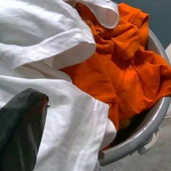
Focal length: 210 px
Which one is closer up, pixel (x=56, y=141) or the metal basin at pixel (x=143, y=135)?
Pixel (x=56, y=141).
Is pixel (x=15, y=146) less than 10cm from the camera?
Yes.
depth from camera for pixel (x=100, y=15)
28.3cm.
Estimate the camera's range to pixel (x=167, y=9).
40.2cm.
